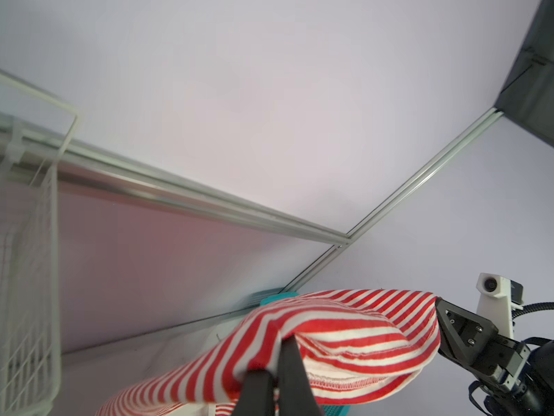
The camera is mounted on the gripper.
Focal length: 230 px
(1) How far does the point at (16,112) lie from the point of view of this shot (cm)? Roughly is fine.
Solution: Around 16 cm.
(2) What's the depth to the point at (193,266) (cm)? Roughly is fine.
Solution: Close to 43 cm.
(3) Verify: the point at (382,153) has smaller depth from the camera than the point at (186,190).
Solution: no
(4) distance camera the point at (408,84)
Use cm. Roughly is fine.
Solution: 37 cm from the camera.
(5) Tell which is farther away: the point at (16,146) or the point at (95,185).
Solution: The point at (95,185) is farther.
(6) What distance is there between the point at (382,153) and the point at (16,146) (cm)? Roughly is fine.
Solution: approx 54 cm
